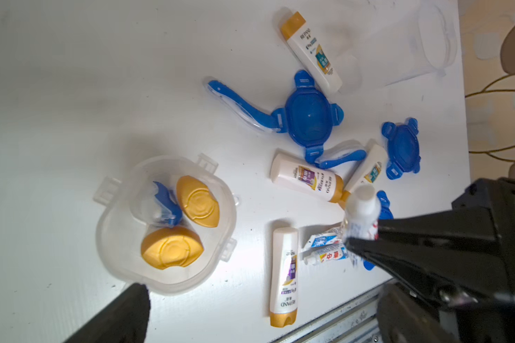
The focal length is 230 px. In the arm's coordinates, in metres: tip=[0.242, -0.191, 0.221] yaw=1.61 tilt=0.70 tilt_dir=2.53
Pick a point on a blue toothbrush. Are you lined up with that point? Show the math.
Blue toothbrush: at (165, 204)
Spot straight below the gripper: (209, 244)
Offset right in the image ≈ -0.030 m
Offset up in the image ≈ 0.028 m
Image right, in the arm's axes = (cos(yaw), sin(yaw)) = (cos(1.61), sin(1.61)) = (-0.039, 0.999)
Image up, in the arm's axes = (-sin(yaw), cos(yaw)) = (-0.999, -0.039)
Move = offset right · image right + offset up · image up = -0.030 · (-0.039, 0.999) + 0.028 · (-0.999, -0.039) = (-0.027, -0.031) m
Goal = tip + move = (0.242, -0.191) + (-0.027, -0.031) = (0.215, -0.222) m
Length of the move = √((-0.027)² + (-0.031)²) = 0.041 m
Lined up (within 0.02 m)? 0.041 ≥ 0.02, so no
